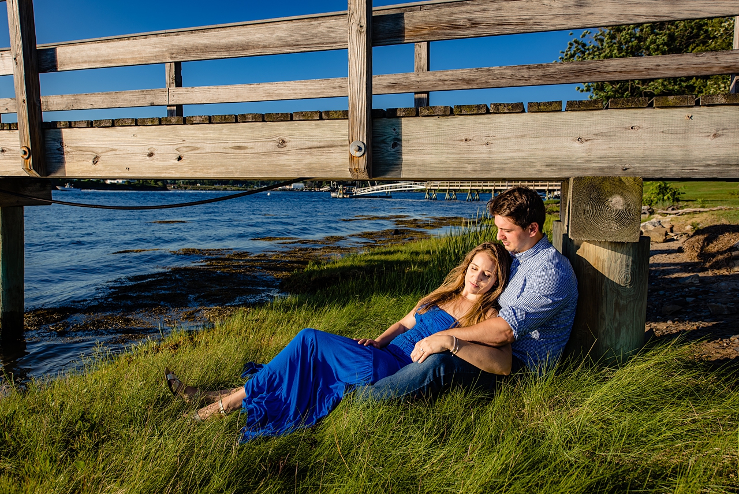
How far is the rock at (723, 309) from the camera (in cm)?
534.0
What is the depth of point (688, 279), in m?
6.918
